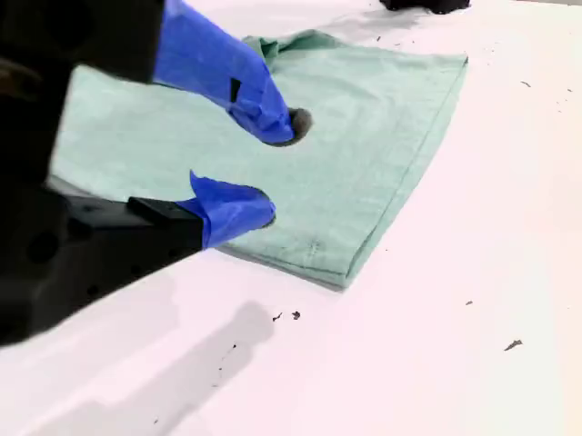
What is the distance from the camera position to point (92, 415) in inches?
7.08

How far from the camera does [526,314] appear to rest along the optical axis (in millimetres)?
203

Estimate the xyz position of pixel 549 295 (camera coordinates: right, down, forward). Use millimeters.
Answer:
(151, 43, 209)

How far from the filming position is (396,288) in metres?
0.220

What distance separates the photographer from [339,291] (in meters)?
0.221

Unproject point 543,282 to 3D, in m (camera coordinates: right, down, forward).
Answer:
(0.151, 0.036, 0.214)

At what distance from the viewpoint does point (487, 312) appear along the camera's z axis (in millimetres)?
206

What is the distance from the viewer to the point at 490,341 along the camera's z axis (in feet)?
0.643

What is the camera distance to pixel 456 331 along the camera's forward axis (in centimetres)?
20.1

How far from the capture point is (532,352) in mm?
190

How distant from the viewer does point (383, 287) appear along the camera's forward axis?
22.1 centimetres
